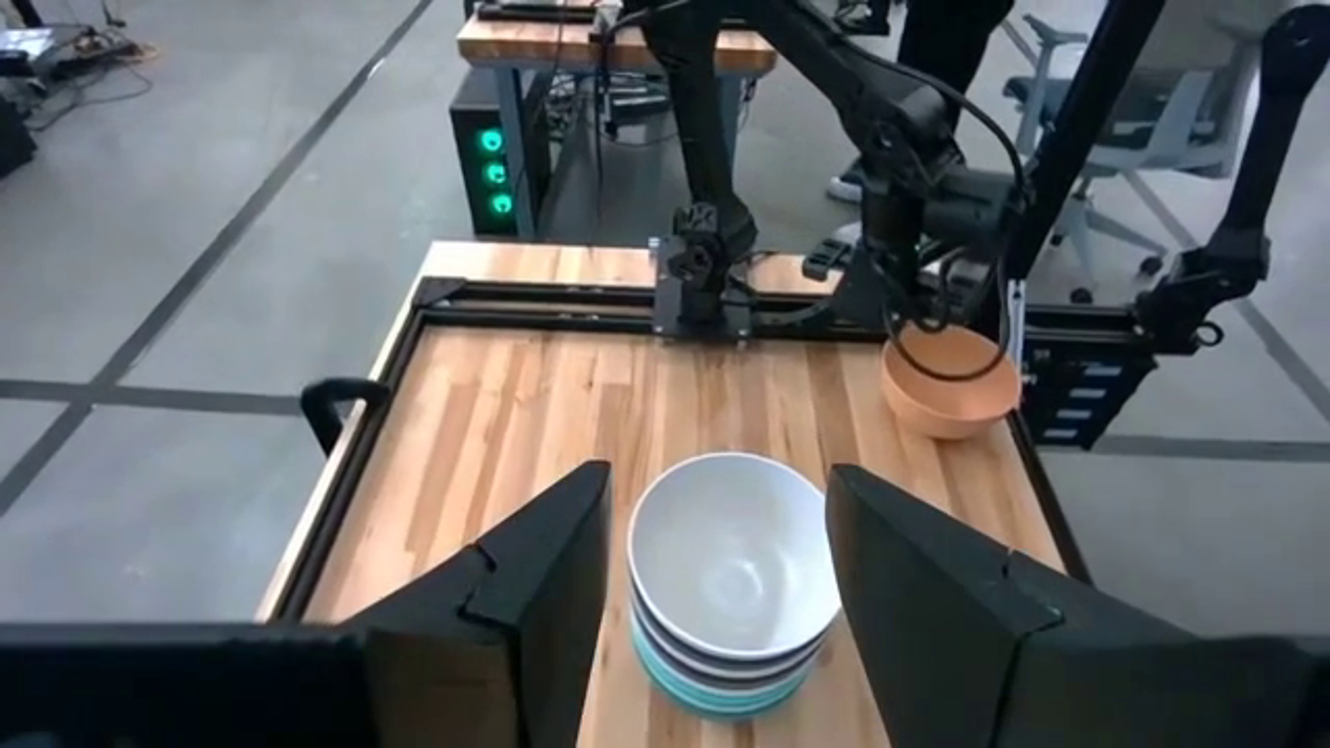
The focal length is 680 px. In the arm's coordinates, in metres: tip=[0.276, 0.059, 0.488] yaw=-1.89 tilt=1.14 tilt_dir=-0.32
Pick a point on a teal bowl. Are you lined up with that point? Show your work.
Teal bowl: at (728, 707)
Spot straight below the gripper: below the picture
Error right in the picture ~ 0.033 m
Error up in the picture ~ 0.115 m
Picture right, in the arm's axes = (cos(yaw), sin(yaw)) = (cos(-1.89), sin(-1.89)) = (-0.314, -0.949)
Picture up, in the arm's axes = (-sin(yaw), cos(yaw)) = (0.949, -0.314)
Move = error right * picture right + error up * picture up = 0.033 * (-0.314, -0.949) + 0.115 * (0.949, -0.314) = (0.099, -0.067) m
Target = tip + move = (0.276, 0.059) + (0.099, -0.067) = (0.375, -0.008) m
Distance to move = sqrt(0.099**2 + (-0.067)**2) = 0.120 m
Lined up (within 0.02 m)? 0.120 >= 0.02, so no
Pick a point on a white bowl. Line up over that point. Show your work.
White bowl: at (732, 572)
Spot straight below the gripper: below the picture
Error right in the picture ~ 0.038 m
Error up in the picture ~ 0.199 m
Picture right, in the arm's axes = (cos(yaw), sin(yaw)) = (cos(-1.89), sin(-1.89)) = (-0.314, -0.949)
Picture up, in the arm's axes = (-sin(yaw), cos(yaw)) = (0.949, -0.314)
Move = error right * picture right + error up * picture up = 0.038 * (-0.314, -0.949) + 0.199 * (0.949, -0.314) = (0.177, -0.099) m
Target = tip + move = (0.276, 0.059) + (0.177, -0.099) = (0.453, -0.040) m
Distance to move = sqrt(0.177**2 + (-0.099)**2) = 0.203 m
Lined up before the move (within 0.02 m)? 0.203 >= 0.02, so no
